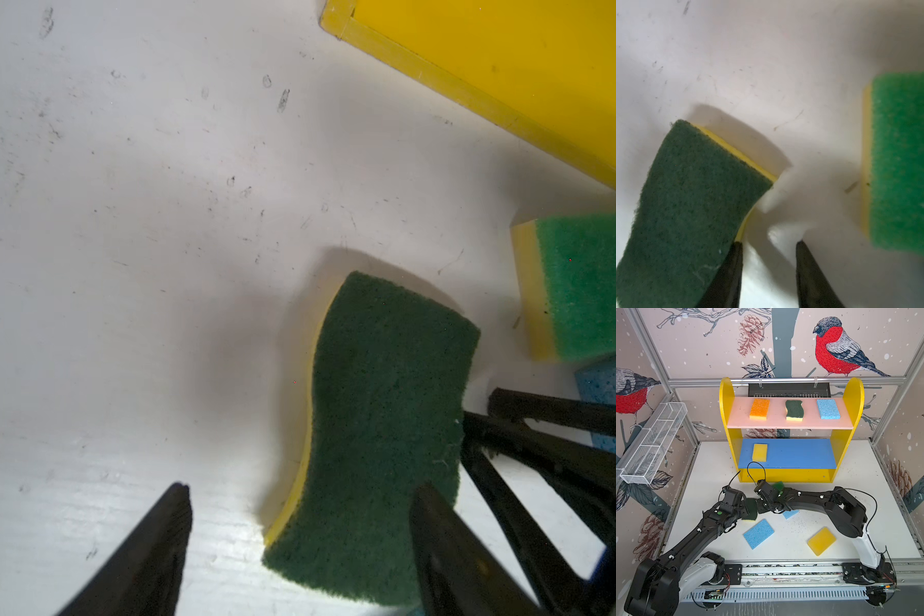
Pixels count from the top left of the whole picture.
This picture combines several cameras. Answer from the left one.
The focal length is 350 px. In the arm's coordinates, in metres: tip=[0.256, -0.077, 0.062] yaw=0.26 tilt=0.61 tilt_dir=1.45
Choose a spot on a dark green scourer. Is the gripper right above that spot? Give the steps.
Dark green scourer: pixel (383, 416)
Spot straight below the gripper: (262, 441)
Gap right in the image ≈ 0.044 m
Gap up in the image ≈ 0.012 m
Image right, in the arm's axes = (cos(yaw), sin(yaw)) = (cos(0.26), sin(0.26)) = (0.966, 0.257)
Image up, in the arm's axes = (-sin(yaw), cos(yaw)) = (-0.257, 0.966)
Move = gap right × image right + gap up × image up = 0.044 × (0.966, 0.257) + 0.012 × (-0.257, 0.966) = (0.039, 0.023) m
Goal = tip + move = (0.256, -0.077) + (0.039, 0.023) = (0.295, -0.054) m
Distance to move = √(0.039² + 0.023²) = 0.045 m
Lined up (within 0.02 m)? 0.045 ≥ 0.02, so no
